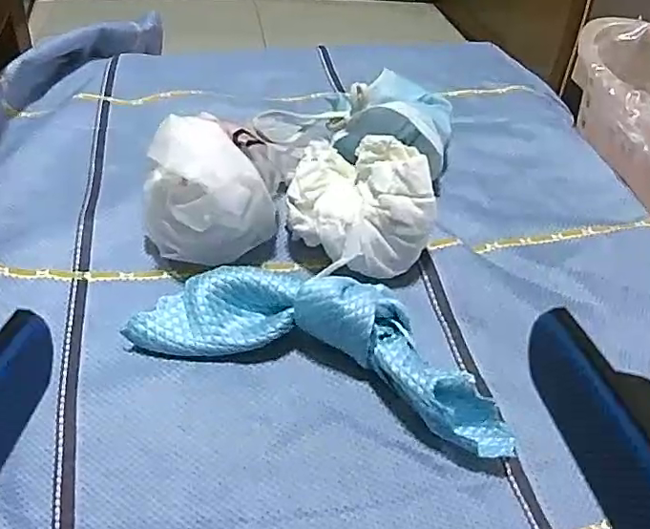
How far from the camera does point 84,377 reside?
0.226 metres

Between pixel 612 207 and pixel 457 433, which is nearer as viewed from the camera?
pixel 457 433

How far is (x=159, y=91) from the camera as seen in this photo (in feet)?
1.254

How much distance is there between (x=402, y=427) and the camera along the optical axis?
0.742 ft

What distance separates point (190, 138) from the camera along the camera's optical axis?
24.6cm

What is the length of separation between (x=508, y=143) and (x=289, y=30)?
1256mm

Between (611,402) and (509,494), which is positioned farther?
(509,494)

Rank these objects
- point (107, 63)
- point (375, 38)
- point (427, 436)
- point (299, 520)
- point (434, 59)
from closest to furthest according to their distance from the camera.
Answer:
point (299, 520), point (427, 436), point (107, 63), point (434, 59), point (375, 38)

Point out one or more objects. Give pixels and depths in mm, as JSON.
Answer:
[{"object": "twisted light-blue rag", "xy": [334, 309], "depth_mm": 231}, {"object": "blue face mask", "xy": [398, 119], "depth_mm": 301}, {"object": "blue striped cloth", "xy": [274, 501], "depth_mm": 200}]

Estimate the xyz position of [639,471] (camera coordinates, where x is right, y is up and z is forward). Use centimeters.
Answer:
(4.5, -3.2, 7.3)

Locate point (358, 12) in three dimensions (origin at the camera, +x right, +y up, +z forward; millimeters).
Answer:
(106, 740, 1630)

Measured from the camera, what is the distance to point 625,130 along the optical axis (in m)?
0.336

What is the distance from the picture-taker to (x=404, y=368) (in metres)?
0.222

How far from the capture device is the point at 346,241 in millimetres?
260

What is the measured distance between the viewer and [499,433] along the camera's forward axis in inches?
8.46

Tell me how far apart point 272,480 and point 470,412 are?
0.076 metres

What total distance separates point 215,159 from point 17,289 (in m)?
0.113

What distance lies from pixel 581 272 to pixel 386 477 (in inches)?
6.07
